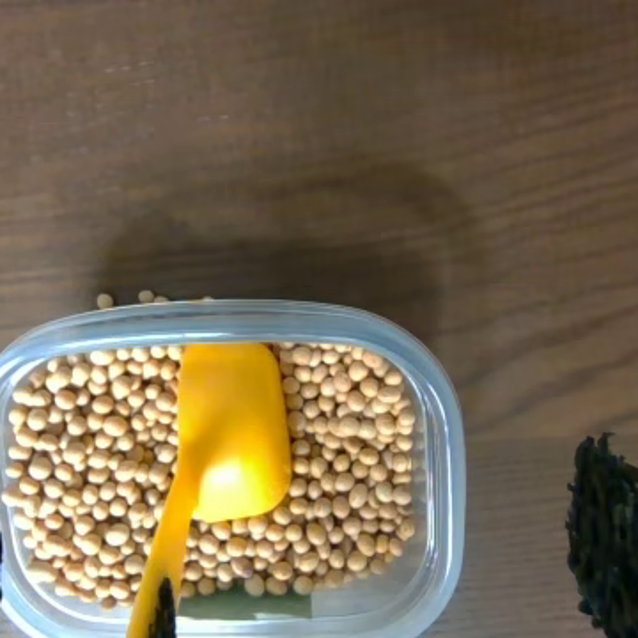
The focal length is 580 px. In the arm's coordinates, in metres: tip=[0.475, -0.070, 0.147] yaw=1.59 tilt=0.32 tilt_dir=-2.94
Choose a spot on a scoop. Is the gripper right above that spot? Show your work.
Scoop: at (234, 443)
Going straight down, the gripper lands at: (280, 384)
Offset right in the image ≈ -0.013 m
Offset up in the image ≈ -0.015 m
Image right, in the arm's axes = (cos(yaw), sin(yaw)) = (cos(1.59), sin(1.59)) = (-0.019, 1.000)
Image up, in the arm's axes = (-sin(yaw), cos(yaw)) = (-1.000, -0.019)
Move = offset right × image right + offset up × image up = -0.013 × (-0.019, 1.000) + (-0.015) × (-1.000, -0.019) = (0.015, -0.013) m
Goal = tip + move = (0.475, -0.070) + (0.015, -0.013) = (0.490, -0.083) m
Length of the move = √(0.015² + (-0.013)²) = 0.01985 m
Lined up (within 0.02 m)? 0.01985 < 0.02, so yes
